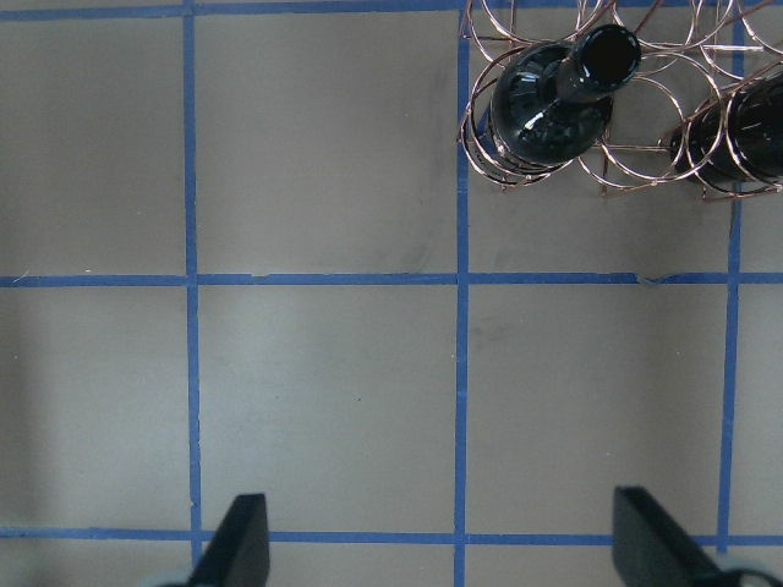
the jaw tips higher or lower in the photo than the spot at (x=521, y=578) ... Higher
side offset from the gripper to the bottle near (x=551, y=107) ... Right by 73 mm
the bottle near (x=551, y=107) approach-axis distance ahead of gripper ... 162 mm
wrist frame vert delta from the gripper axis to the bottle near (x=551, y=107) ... Up by 146 mm
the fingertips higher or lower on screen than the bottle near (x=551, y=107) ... Lower
